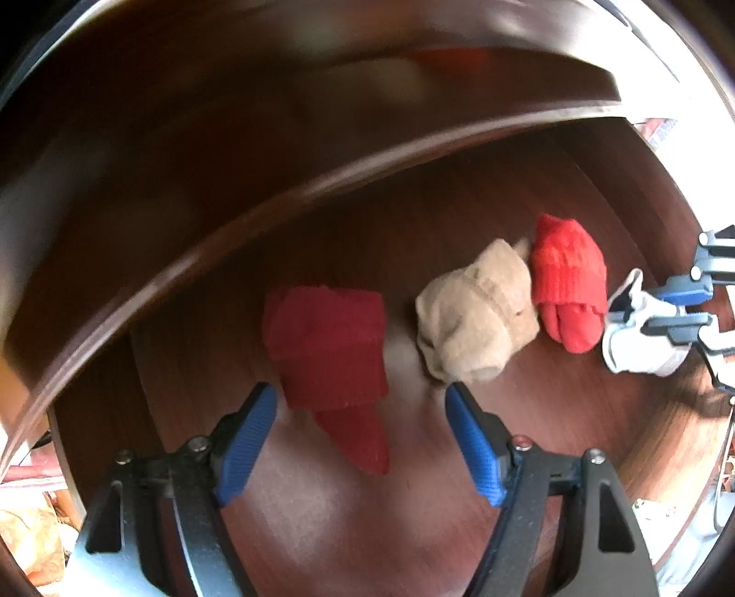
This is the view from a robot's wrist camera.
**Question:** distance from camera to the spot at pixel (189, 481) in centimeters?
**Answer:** 5.4 centimeters

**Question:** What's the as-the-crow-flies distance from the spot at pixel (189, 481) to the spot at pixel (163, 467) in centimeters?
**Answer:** 1.8 centimeters

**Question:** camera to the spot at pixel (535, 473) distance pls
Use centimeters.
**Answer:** 6.6 centimeters

